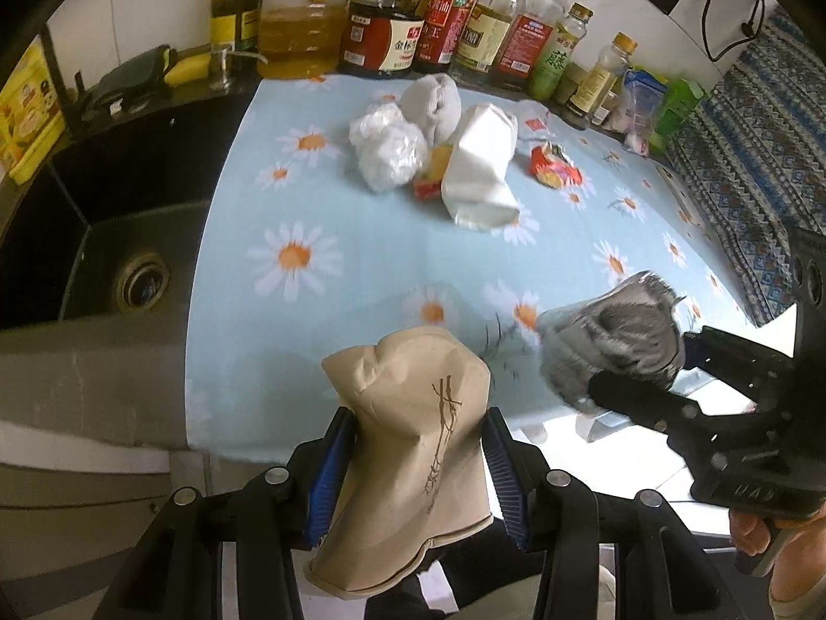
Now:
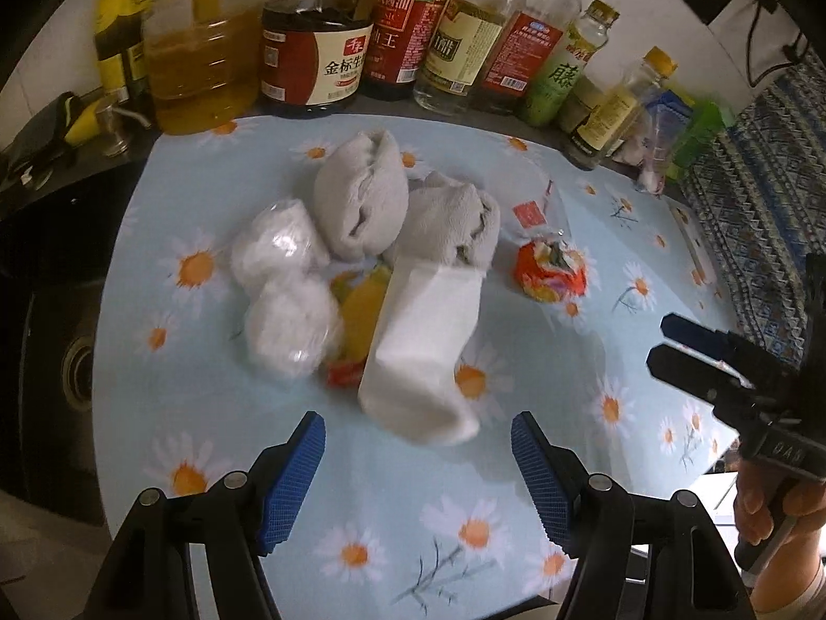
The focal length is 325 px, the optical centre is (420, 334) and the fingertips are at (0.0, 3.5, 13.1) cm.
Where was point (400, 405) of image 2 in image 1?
[471, 182]
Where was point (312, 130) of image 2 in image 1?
[382, 86]
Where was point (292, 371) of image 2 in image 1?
[399, 169]
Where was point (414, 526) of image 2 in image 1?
[478, 297]
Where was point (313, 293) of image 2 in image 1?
[415, 130]
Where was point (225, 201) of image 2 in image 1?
[328, 114]
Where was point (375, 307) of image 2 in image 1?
[446, 155]
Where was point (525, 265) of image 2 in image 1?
[536, 160]
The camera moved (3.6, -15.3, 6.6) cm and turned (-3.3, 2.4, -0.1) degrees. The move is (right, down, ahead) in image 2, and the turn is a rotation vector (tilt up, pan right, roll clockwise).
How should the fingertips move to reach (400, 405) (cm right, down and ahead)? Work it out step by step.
Same point in image 1: (471, 182)
Lens distortion: too large to triangulate
Estimated depth ~ 14.1 cm
Right of the camera = (x - centre x) * depth / focal length = (400 - 420) * 14.1 / 325 = -0.9 cm
Down from the camera = (y - centre y) * depth / focal length = (405 - 334) * 14.1 / 325 = 3.1 cm
From the fingertips = (right, down, depth) - fingertips = (-0.9, 3.1, 14.1) - (0.0, 3.5, 13.1) = (-0.9, -0.4, 1.0) cm
Between the fingers? maybe
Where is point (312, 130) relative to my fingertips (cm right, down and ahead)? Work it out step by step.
Same point in image 1: (382, 86)
Lens distortion: too large to triangulate
Estimated depth ~ 23.8 cm
Right of the camera ~ -9.7 cm
Down from the camera ~ -18.3 cm
From the fingertips = (right, down, depth) - fingertips = (-9.7, -18.3, 23.8) - (0.0, 3.5, 13.1) = (-9.7, -21.8, 10.7) cm
Between the fingers? no
